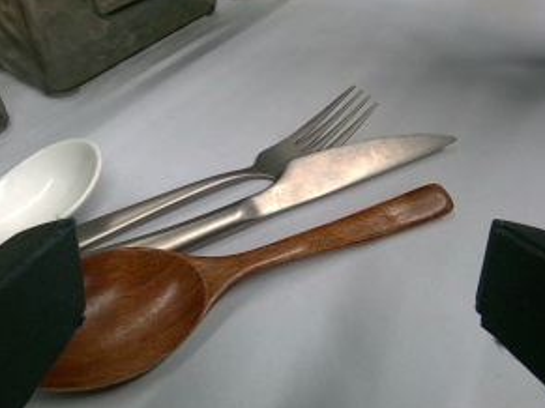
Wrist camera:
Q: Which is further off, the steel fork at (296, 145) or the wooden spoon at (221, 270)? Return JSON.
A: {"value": "steel fork"}
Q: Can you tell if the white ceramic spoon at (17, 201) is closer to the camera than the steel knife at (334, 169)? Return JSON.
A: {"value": true}
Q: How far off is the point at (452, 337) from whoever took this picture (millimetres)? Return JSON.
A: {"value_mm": 149}
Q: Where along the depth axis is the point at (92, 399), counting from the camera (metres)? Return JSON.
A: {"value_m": 0.116}
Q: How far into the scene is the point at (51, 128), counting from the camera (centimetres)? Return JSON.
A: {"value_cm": 18.9}
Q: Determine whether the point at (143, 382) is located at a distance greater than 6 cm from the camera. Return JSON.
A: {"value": true}
